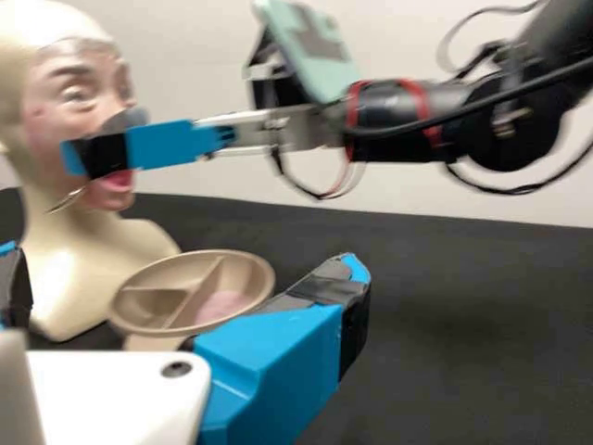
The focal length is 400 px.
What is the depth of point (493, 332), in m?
0.408
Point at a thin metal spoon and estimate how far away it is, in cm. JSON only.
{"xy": [67, 198], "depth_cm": 43.2}
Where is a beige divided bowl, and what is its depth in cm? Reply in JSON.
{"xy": [255, 269], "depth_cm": 47.6}
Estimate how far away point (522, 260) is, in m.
0.530
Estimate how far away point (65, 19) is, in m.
0.374
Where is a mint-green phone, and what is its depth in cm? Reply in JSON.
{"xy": [315, 51], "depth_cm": 28.0}
